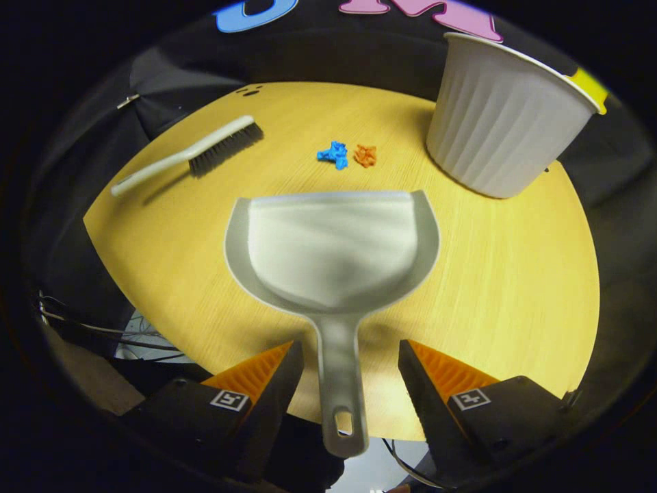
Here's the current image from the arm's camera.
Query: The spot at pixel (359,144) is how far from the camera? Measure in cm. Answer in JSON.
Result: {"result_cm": 30.8}
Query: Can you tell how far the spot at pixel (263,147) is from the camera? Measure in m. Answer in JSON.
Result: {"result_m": 0.318}
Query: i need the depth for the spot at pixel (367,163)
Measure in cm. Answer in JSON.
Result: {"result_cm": 27.8}
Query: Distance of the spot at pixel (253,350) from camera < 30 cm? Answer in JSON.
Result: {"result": true}
